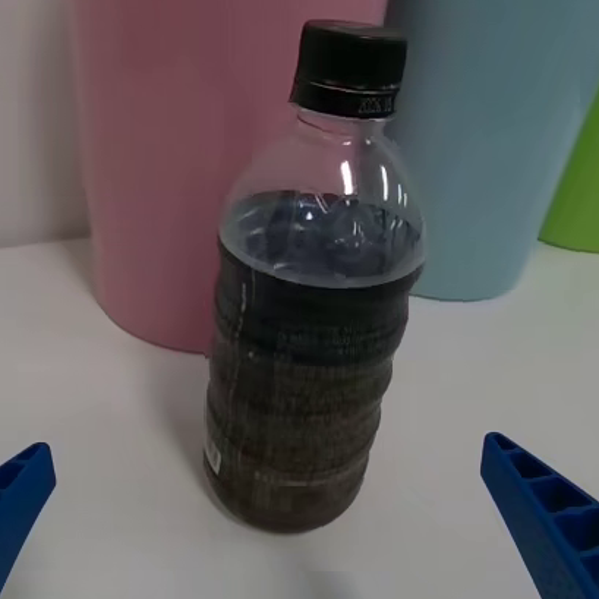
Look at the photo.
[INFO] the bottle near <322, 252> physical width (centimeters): 6.1
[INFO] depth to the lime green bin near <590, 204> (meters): 0.455
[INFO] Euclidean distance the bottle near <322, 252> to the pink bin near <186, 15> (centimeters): 12.5
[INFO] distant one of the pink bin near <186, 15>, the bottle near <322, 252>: pink bin
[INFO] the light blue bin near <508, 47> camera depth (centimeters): 30.4
